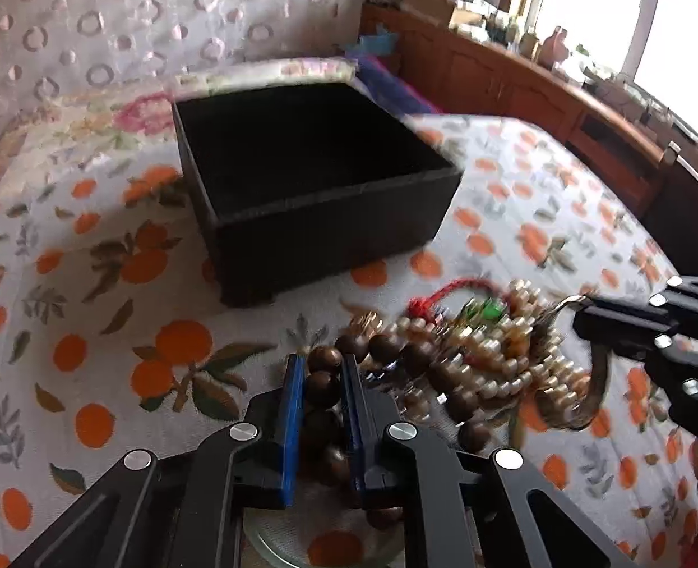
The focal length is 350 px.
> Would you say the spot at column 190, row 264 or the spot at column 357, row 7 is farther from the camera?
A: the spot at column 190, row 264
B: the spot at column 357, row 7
B: the spot at column 357, row 7
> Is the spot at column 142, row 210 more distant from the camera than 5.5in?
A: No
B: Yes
B: Yes
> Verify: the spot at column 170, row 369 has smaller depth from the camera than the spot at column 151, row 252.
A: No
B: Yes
B: Yes
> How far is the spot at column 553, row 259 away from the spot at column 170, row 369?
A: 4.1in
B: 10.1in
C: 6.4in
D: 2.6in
B: 10.1in
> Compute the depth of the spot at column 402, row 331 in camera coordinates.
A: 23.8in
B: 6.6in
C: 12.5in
B: 6.6in
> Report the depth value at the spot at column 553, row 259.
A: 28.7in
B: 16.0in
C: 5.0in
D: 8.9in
D: 8.9in
